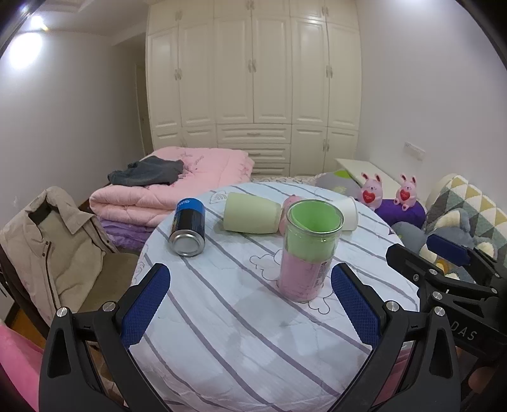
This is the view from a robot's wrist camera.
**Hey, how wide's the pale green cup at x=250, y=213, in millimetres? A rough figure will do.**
about 73 millimeters

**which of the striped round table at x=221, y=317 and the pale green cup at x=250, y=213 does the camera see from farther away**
the pale green cup

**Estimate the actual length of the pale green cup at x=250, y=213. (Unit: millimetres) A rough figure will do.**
about 104 millimeters

